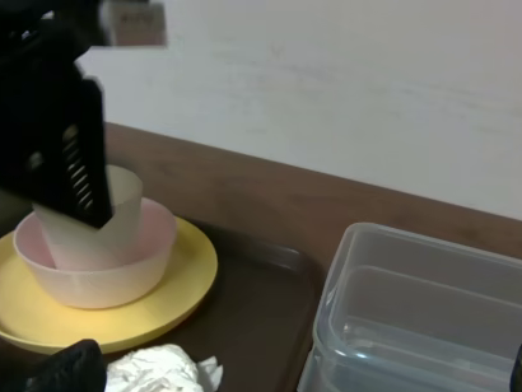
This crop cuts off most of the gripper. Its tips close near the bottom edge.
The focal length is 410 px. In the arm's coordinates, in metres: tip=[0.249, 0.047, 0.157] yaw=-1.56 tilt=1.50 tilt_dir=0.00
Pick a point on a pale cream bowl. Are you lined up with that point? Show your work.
Pale cream bowl: at (117, 266)
Where the gripper would land if lowered vertically: below the picture
Error right in the picture ≈ -0.126 m
Error up in the picture ≈ 0.181 m
Picture right, in the arm's axes = (cos(yaw), sin(yaw)) = (cos(-1.56), sin(-1.56)) = (0.011, -1.000)
Picture up, in the arm's axes = (-sin(yaw), cos(yaw)) = (1.000, 0.011)
Move = error right × picture right + error up × picture up = -0.126 × (0.011, -1.000) + 0.181 × (1.000, 0.011) = (0.180, 0.128) m
Target = tip + move = (0.249, 0.047) + (0.180, 0.128) = (0.429, 0.175) m
Distance to move = √(0.180² + 0.128²) = 0.221 m
Lined up (within 0.02 m)? 0.221 ≥ 0.02, so no
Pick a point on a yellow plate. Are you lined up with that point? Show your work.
Yellow plate: at (186, 287)
Where the gripper would land if lowered vertically: below the picture
Error right in the picture ≈ -0.084 m
Error up in the picture ≈ 0.208 m
Picture right, in the arm's axes = (cos(yaw), sin(yaw)) = (cos(-1.56), sin(-1.56)) = (0.011, -1.000)
Picture up, in the arm's axes = (-sin(yaw), cos(yaw)) = (1.000, 0.011)
Move = error right × picture right + error up × picture up = -0.084 × (0.011, -1.000) + 0.208 × (1.000, 0.011) = (0.207, 0.086) m
Target = tip + move = (0.249, 0.047) + (0.207, 0.086) = (0.456, 0.133) m
Distance to move = √(0.207² + 0.086²) = 0.224 m
Lined up (within 0.02 m)? 0.224 ≥ 0.02, so no
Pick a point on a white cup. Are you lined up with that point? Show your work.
White cup: at (127, 197)
Where the gripper would land if lowered vertically: below the picture
Error right in the picture ≈ -0.121 m
Error up in the picture ≈ 0.200 m
Picture right, in the arm's axes = (cos(yaw), sin(yaw)) = (cos(-1.56), sin(-1.56)) = (0.011, -1.000)
Picture up, in the arm's axes = (-sin(yaw), cos(yaw)) = (1.000, 0.011)
Move = error right × picture right + error up × picture up = -0.121 × (0.011, -1.000) + 0.200 × (1.000, 0.011) = (0.199, 0.123) m
Target = tip + move = (0.249, 0.047) + (0.199, 0.123) = (0.448, 0.170) m
Distance to move = √(0.199² + 0.123²) = 0.234 m
Lined up (within 0.02 m)? 0.234 ≥ 0.02, so no
